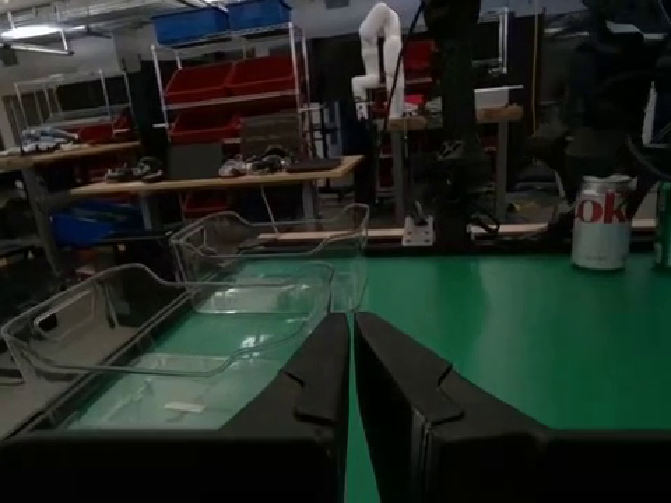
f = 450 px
how far away is point (284,164) from the camera in this shot
Use m. Reply in plain English.
Answer: Point (284,164) sits about 2.72 meters away.
how far away is point (350,66) from the camera in this shot
Use m. Reply in plain English.
Answer: Point (350,66) sits about 3.58 meters away.
how far away is point (211,129) from the camera in this shot
Use m. Reply in plain English.
Answer: Point (211,129) sits about 3.58 meters away.
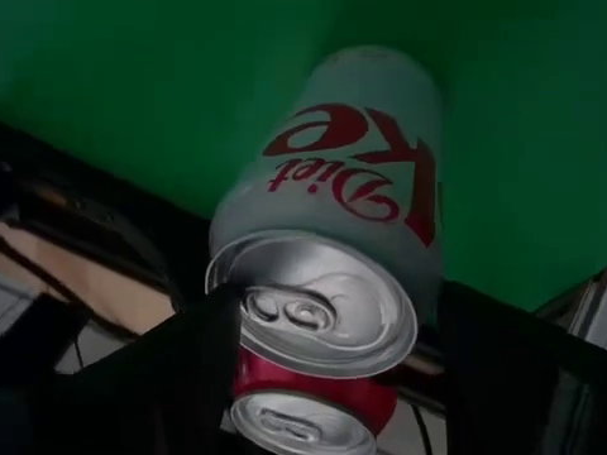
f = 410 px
how far away is point (497,19) from the camera in this shot
Use m. Reply in plain English.
Answer: Point (497,19) sits about 0.16 meters away.
how far away is point (583,81) from the camera in this shot
Use m. Reply in plain English.
Answer: Point (583,81) sits about 0.16 meters away.
how far away is point (414,394) from the camera in this shot
Use m. Reply in plain English.
Answer: Point (414,394) sits about 0.31 meters away.
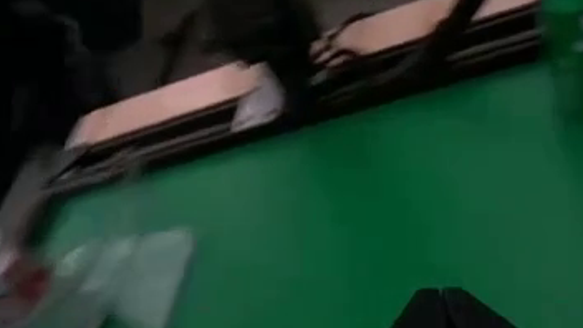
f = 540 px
how far away is point (264,19) from the camera in this shot
Use m. Reply in plain English.
Answer: Point (264,19) sits about 0.51 meters away.
how far away is point (81,148) from the camera in this shot
Use m. Reply in plain English.
Answer: Point (81,148) sits about 0.79 meters away.
how far away is point (154,118) from the camera in this shot
Use m. Reply in plain English.
Answer: Point (154,118) sits about 0.76 meters away.
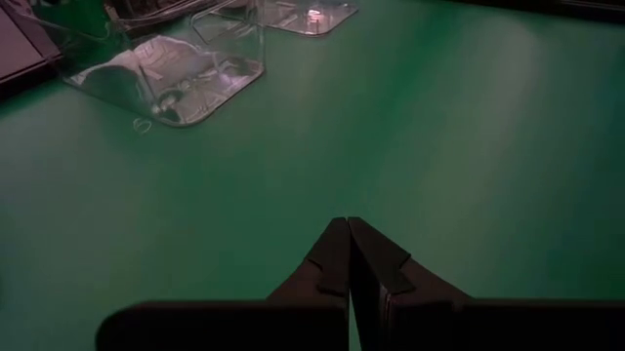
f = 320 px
how far away is point (189,200) from the camera in this shot
Use m. Reply in plain English.
Answer: Point (189,200) sits about 0.25 meters away.
how far away is point (417,191) from the camera in this shot
Use m. Reply in plain English.
Answer: Point (417,191) sits about 0.25 meters away.
how far away is point (377,227) from the camera in this shot
Use m. Reply in plain English.
Answer: Point (377,227) sits about 0.23 meters away.
